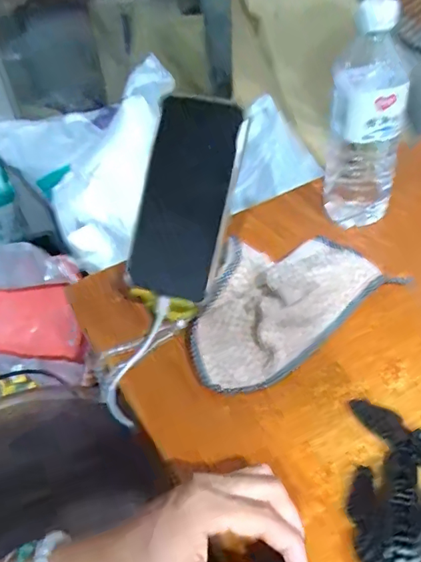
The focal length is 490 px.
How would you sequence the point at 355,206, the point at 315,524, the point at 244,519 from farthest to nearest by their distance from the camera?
the point at 355,206 → the point at 315,524 → the point at 244,519

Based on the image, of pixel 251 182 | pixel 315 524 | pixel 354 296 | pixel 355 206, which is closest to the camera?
pixel 315 524

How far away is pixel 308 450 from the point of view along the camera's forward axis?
345mm

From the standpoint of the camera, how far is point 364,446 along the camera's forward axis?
1.124ft

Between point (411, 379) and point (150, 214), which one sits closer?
point (411, 379)

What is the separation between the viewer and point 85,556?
266mm

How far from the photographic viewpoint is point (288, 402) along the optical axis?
37.5 centimetres

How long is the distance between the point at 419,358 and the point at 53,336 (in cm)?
61.8

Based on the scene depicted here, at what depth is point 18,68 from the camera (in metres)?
1.417

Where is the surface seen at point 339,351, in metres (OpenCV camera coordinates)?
(0.107, 0.059, 0.403)

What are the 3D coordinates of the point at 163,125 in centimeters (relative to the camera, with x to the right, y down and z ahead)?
(-4.0, -13.3, 42.2)

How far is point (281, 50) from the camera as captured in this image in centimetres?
110.2

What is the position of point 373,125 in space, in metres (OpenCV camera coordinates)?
(0.156, -0.148, 0.467)

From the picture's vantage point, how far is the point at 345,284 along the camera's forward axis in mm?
439

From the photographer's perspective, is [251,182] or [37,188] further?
[37,188]

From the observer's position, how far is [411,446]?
0.328 m

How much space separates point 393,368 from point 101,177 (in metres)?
0.666

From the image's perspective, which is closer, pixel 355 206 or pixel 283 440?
pixel 283 440

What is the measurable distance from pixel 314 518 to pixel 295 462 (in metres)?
0.040

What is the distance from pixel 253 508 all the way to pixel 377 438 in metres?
0.123

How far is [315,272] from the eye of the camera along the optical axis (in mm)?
430

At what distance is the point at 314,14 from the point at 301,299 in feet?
3.157

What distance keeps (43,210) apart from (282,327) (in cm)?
80.3
